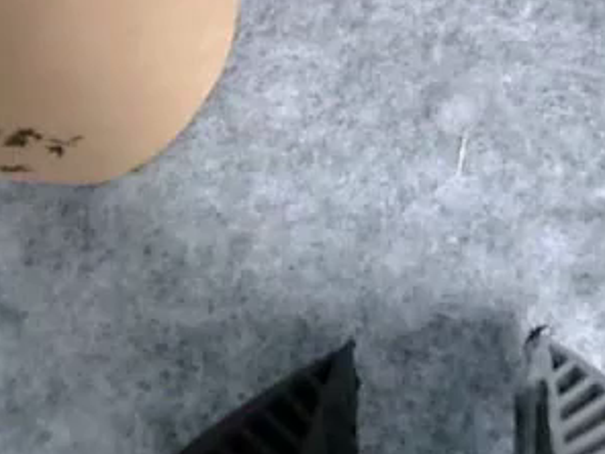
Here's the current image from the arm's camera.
Of the two, the surface at [39, 56] and the surface at [565, 162], the one nearest the camera is the surface at [39, 56].
The picture puts the surface at [373, 440] at a depth of 0.130 m.
By my estimate, the surface at [550, 84] is 0.127 m from the camera.
The camera sees the surface at [516, 3] at a depth of 0.129 m.
The surface at [58, 174] has a depth from the camera of 0.127 m.
The camera is separated from the surface at [313, 13] by 0.136 m.
distance from the surface at [516, 3] to the surface at [373, 440] is roughly 0.065 m
